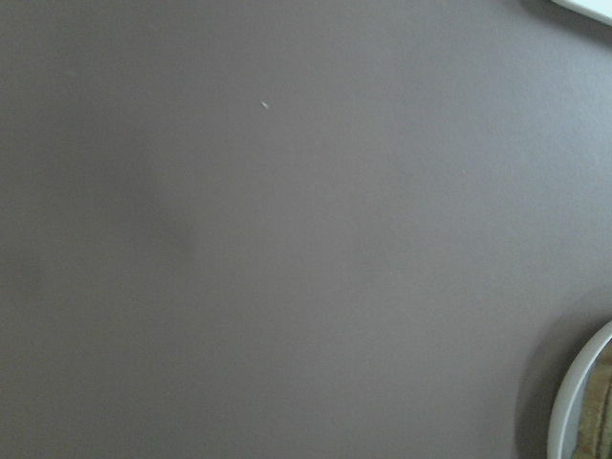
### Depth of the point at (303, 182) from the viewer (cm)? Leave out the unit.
26.1

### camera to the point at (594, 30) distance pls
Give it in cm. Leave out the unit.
32.1

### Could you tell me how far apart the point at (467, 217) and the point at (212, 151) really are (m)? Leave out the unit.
0.171

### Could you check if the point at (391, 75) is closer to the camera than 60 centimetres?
yes

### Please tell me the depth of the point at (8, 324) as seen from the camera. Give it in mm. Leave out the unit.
217

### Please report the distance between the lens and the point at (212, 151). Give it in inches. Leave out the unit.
9.6

